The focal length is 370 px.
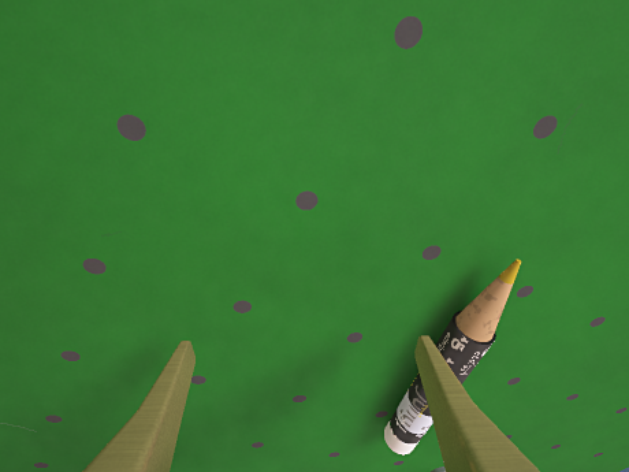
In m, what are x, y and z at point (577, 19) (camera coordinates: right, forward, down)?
(0.063, 0.090, -0.052)

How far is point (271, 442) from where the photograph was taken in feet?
0.663

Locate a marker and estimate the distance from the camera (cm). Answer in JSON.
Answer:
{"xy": [460, 355], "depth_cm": 14.3}

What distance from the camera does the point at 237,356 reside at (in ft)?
0.500

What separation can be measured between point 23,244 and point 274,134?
0.082 meters

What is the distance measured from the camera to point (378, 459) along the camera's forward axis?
0.232 metres

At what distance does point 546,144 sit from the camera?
0.358ft

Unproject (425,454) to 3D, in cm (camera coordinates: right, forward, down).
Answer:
(7.2, 23.7, 14.3)

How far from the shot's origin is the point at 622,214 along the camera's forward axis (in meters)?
0.129

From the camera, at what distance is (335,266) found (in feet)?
0.421

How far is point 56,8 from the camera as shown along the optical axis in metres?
0.076

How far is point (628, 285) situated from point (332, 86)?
0.152 m

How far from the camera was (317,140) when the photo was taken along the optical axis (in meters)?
0.100

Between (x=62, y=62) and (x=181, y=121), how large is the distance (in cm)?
2.7
